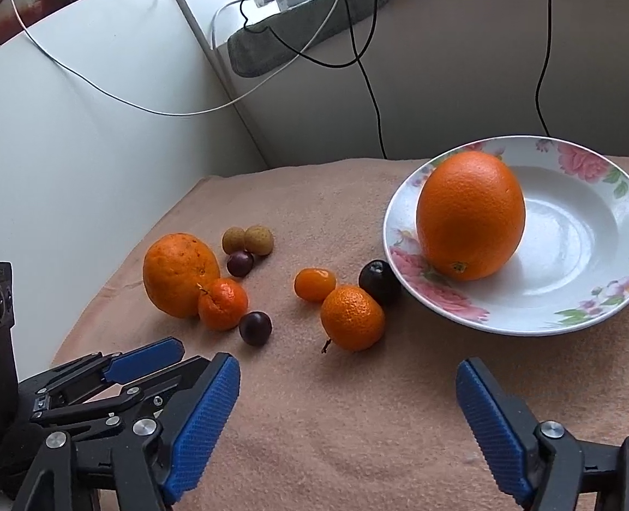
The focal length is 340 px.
Of the floral plate at column 594, row 238 and the mandarin at column 223, row 304, the one in front from the camera's view is the floral plate.
Relative to the camera, the small kumquat at column 314, row 284 sits at a depth of 22.4 cm.
From the mandarin at column 223, row 304 to point column 298, row 289 it is 5.7 cm.
The distance between the lens and point column 361, row 72 is 40.6 cm.
